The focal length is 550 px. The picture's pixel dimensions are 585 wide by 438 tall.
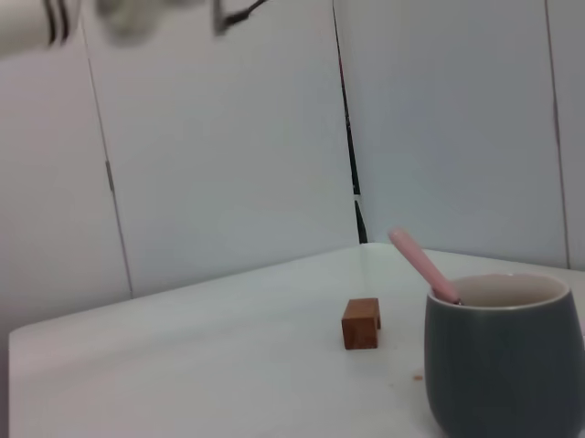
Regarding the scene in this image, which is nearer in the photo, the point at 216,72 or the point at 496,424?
the point at 496,424

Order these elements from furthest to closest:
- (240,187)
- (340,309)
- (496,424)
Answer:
(240,187), (340,309), (496,424)

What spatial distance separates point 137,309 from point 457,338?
538mm

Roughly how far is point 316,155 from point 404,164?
152 millimetres

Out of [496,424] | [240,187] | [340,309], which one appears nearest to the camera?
[496,424]

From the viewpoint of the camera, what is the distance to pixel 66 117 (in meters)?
0.758

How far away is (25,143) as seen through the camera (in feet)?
2.425

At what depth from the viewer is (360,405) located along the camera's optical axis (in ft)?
1.283

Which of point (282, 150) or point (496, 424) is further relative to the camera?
point (282, 150)

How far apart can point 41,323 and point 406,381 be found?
529 mm

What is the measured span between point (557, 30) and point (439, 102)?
19.3 cm

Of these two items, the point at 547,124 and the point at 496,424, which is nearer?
the point at 496,424

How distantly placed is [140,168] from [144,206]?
0.185 ft

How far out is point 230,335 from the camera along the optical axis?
58.4 cm

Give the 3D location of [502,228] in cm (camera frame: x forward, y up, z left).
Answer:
(73.6, -1.1, -26.9)

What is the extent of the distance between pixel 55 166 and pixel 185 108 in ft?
0.654

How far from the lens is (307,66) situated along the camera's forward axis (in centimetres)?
91.2

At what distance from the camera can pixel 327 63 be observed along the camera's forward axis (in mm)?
928

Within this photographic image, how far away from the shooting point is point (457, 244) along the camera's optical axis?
0.810 m

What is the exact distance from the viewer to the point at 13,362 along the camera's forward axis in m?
0.590

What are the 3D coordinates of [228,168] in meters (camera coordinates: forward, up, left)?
(0.866, 0.081, 0.109)

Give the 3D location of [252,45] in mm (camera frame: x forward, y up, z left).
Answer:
(867, 274, 72)

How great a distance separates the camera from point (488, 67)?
69.7 centimetres
